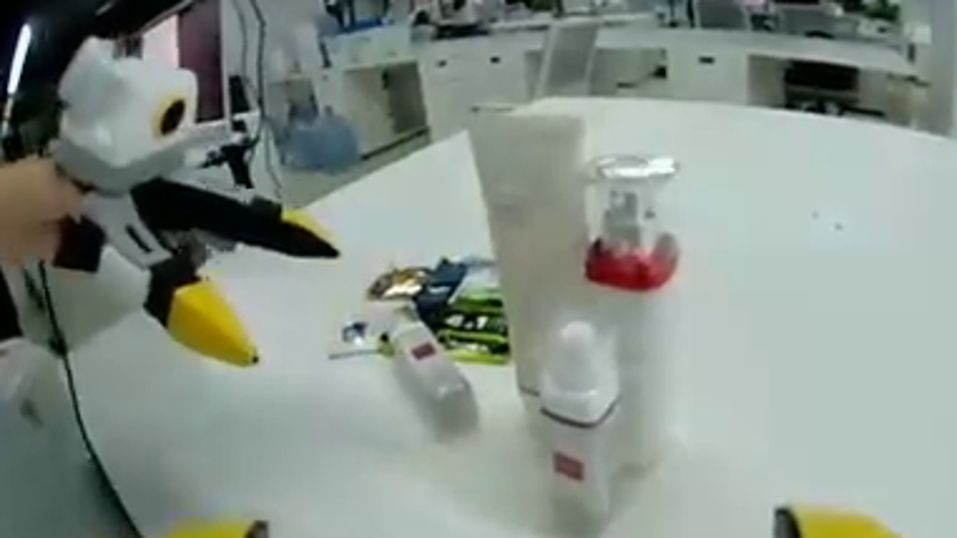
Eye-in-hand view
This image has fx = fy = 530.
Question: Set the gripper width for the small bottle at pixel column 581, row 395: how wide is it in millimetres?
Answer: 31 millimeters

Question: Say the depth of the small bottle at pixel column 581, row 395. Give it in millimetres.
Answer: 204 millimeters

